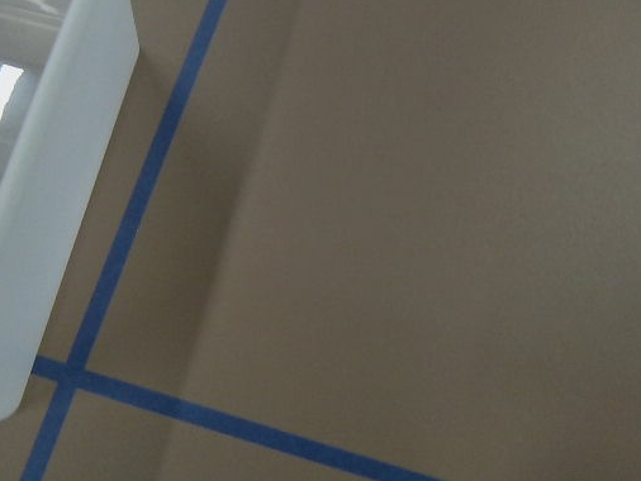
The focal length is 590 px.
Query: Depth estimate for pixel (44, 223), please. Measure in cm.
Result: About 25 centimetres
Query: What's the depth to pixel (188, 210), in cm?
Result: About 32 centimetres
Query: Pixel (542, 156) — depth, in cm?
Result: About 34 centimetres
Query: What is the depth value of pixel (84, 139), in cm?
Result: About 28 centimetres
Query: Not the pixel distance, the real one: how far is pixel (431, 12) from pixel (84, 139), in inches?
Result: About 8 inches
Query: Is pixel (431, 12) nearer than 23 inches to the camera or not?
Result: Yes
